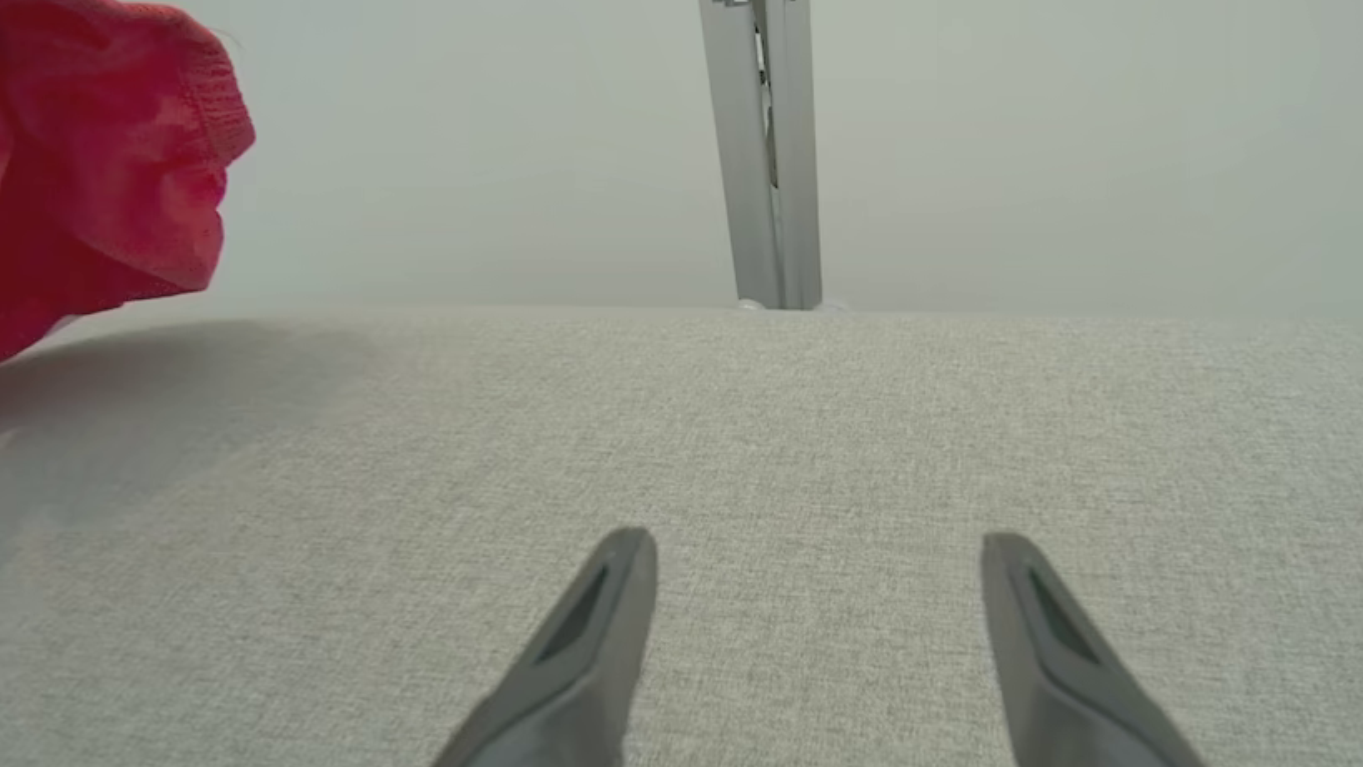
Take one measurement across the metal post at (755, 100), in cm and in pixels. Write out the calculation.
Real span ≈ 7.9 cm
Endpoints: (712, 103), (815, 96)
Span in pixels = sqrt((815 - 712)^2 + (103 - 96)^2) = 103 px
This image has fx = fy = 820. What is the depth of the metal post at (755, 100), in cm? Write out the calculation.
Depth = focal length * real span / span in pixels = 820 * 7.9 / 103 = 62.9 cm
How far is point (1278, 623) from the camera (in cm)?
20.9
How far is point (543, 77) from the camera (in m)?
0.63
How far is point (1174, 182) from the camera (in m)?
0.59
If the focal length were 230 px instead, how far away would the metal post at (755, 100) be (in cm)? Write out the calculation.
Depth = focal length * real span / span in pixels = 230 * 7.9 / 103 = 17.6 cm
